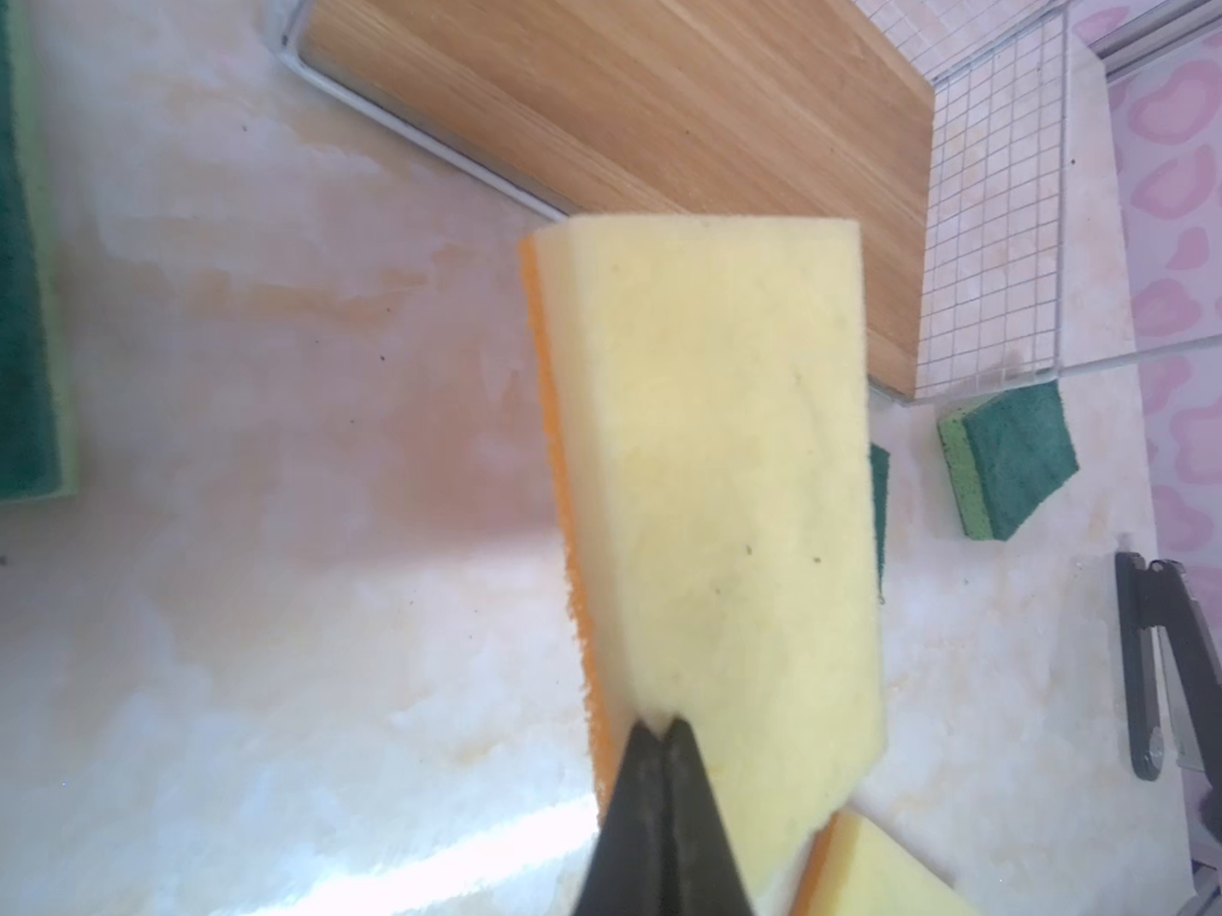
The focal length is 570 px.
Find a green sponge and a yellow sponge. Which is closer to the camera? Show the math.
Green sponge: pixel (1006, 440), depth ≈ 33.8 cm
Yellow sponge: pixel (698, 323), depth ≈ 9.2 cm
Comparison: 9.2 < 33.8
Closer: yellow sponge
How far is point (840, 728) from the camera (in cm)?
11.9
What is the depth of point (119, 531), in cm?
13.8
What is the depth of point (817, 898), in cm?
23.4
